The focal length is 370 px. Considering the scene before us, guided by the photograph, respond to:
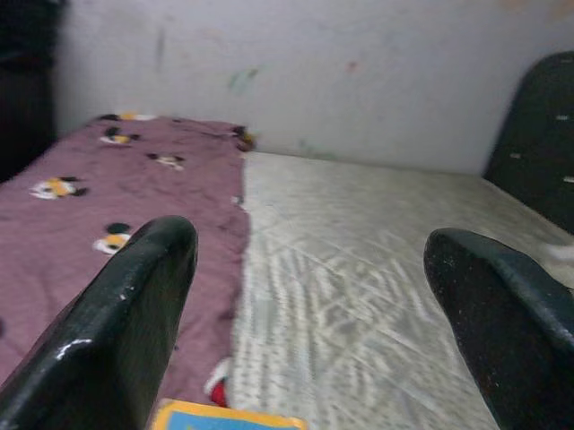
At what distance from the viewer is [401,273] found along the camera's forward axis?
2.763 ft

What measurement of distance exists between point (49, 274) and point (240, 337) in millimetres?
358

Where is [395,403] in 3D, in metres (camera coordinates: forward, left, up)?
(0.533, -0.154, -0.277)

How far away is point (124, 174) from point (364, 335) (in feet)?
2.577

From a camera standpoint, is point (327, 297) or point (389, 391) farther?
point (327, 297)

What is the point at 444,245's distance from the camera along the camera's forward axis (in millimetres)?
91

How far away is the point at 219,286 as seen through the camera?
66.4 cm

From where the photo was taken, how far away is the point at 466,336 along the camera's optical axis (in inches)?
3.24

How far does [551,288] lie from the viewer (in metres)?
0.064

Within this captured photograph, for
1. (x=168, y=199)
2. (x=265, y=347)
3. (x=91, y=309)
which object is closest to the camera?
(x=91, y=309)

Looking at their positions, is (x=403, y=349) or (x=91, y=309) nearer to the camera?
(x=91, y=309)

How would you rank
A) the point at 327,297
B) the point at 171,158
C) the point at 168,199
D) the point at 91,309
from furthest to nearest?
the point at 171,158 > the point at 168,199 > the point at 327,297 > the point at 91,309

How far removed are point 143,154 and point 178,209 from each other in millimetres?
360

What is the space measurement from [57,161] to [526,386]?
3.996 ft

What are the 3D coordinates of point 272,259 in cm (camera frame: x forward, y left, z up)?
(81.4, 3.9, -10.0)

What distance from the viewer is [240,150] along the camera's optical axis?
139.3cm

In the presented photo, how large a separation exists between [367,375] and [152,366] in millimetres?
564

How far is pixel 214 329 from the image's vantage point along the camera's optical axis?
566 mm

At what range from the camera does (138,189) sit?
3.185ft

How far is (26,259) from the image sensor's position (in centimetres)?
67.2

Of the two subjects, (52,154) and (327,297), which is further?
(52,154)

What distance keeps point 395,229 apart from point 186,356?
0.706 meters

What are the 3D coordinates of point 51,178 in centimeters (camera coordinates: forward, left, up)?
(96.0, 62.8, 9.4)
